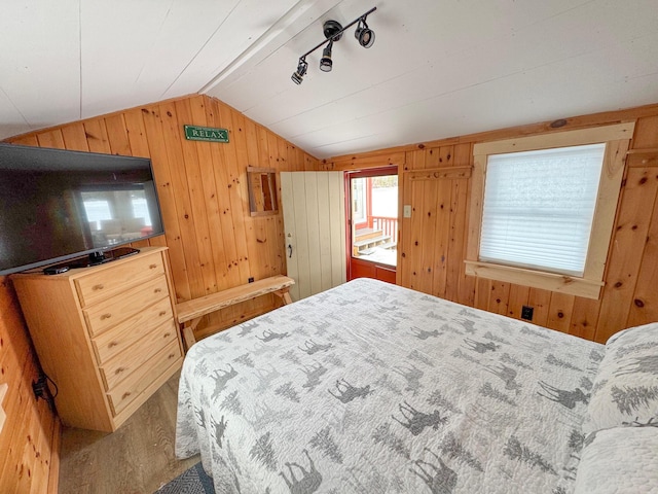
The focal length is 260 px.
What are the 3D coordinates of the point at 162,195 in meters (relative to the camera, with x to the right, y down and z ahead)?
(-1.48, -0.46, 2.33)

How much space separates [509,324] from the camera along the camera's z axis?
146cm

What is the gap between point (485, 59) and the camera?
4.81 ft

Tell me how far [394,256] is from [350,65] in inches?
107

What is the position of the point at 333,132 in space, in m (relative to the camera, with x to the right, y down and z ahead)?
(0.05, -1.17, 2.66)

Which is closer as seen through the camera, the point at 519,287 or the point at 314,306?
the point at 314,306

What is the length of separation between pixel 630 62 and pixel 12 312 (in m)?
3.54

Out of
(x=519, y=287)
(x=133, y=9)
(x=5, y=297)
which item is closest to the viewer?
(x=133, y=9)

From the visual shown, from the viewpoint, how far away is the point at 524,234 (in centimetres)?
211

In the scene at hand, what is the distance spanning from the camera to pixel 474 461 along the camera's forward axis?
746 mm

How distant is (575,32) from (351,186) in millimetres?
2452

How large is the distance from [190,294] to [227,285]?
1.22 ft

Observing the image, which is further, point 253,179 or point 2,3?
point 253,179

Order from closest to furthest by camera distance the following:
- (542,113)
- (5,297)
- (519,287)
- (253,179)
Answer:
(5,297) → (542,113) → (519,287) → (253,179)

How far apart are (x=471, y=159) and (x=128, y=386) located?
3094 millimetres

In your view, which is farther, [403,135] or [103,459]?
[403,135]

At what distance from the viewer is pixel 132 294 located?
5.83ft

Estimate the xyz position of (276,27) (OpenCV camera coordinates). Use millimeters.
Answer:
(-293, -1216, 1449)

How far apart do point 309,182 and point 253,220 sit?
79cm

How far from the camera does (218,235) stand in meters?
2.71

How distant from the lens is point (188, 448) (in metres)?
1.41

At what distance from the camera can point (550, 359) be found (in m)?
1.16

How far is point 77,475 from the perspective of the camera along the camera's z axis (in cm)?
138
